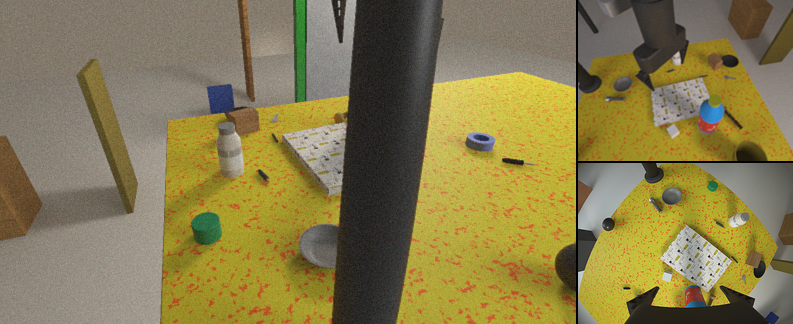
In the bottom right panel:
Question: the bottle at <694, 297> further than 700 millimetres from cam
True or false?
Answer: false

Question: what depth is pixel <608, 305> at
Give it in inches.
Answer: approx. 14 inches

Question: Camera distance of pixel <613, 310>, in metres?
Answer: approx. 0.36 metres

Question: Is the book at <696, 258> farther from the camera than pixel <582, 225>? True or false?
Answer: false

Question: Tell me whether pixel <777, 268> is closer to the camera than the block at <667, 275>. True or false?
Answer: false

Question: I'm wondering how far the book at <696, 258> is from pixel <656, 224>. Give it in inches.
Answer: approx. 8 inches

